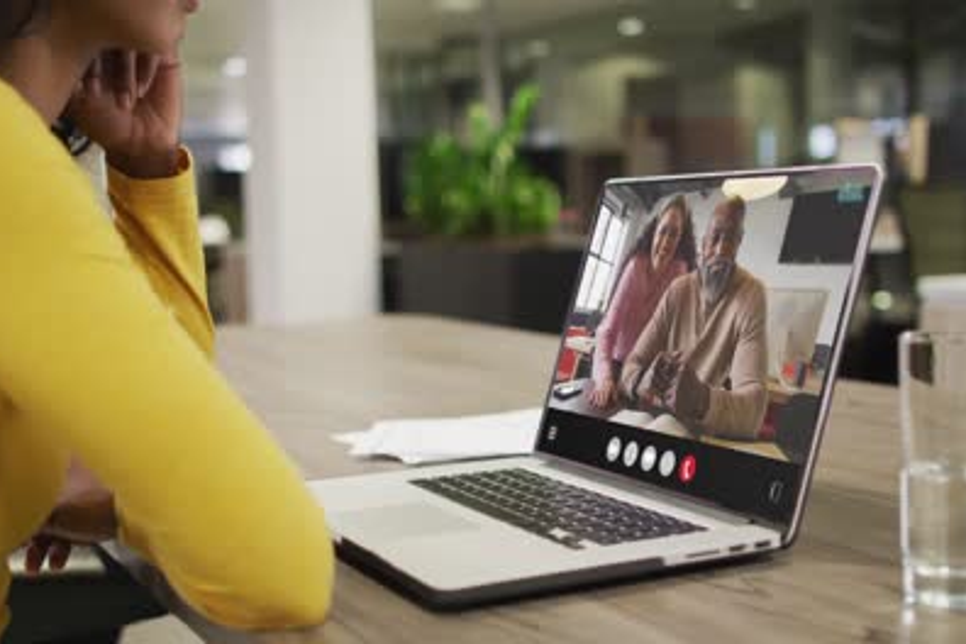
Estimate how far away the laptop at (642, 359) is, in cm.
87.5
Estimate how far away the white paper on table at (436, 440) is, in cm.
118.8
